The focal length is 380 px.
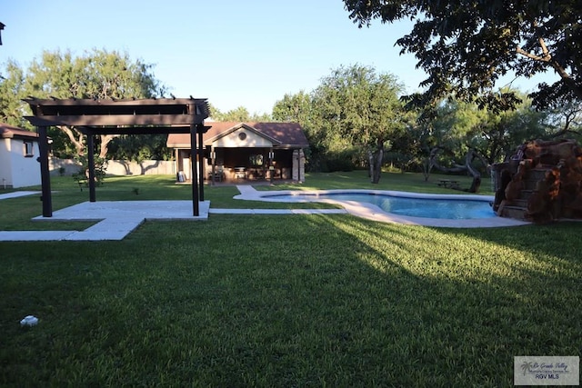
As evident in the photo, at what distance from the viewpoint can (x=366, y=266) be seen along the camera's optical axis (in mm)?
5262

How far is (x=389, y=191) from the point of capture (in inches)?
735

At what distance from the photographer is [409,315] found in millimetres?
3557

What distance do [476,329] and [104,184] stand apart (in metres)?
21.6

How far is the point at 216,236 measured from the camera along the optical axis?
7184 millimetres

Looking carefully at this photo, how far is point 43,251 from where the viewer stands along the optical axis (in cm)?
578

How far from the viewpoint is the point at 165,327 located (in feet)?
10.7

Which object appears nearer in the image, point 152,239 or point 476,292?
point 476,292

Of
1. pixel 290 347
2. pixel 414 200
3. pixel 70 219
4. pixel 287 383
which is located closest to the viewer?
pixel 287 383

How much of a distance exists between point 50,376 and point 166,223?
632cm

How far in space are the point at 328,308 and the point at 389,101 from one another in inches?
945

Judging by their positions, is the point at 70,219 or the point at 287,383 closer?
the point at 287,383

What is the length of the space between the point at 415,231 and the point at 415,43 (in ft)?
13.5

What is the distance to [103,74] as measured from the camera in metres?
33.7

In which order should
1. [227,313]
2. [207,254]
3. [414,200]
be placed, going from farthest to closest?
[414,200]
[207,254]
[227,313]

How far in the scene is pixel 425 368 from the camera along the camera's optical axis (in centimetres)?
266

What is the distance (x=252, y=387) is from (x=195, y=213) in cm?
745

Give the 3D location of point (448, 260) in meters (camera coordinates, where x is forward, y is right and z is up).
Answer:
(5.63, 2.33, -0.98)

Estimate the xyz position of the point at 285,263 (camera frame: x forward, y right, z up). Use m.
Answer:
(5.34, -0.08, -0.98)

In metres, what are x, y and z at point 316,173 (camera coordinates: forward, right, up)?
(37.69, 2.56, 2.07)

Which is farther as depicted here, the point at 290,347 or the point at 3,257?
the point at 3,257

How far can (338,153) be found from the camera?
126 ft

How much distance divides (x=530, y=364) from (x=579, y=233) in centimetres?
644
